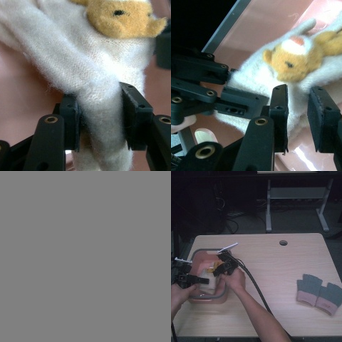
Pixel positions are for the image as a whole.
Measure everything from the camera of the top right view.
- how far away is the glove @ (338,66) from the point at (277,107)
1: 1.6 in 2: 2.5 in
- 2
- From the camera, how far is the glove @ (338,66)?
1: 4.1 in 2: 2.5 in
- 1
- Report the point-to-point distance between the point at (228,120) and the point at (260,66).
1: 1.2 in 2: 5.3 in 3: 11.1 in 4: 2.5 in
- 4
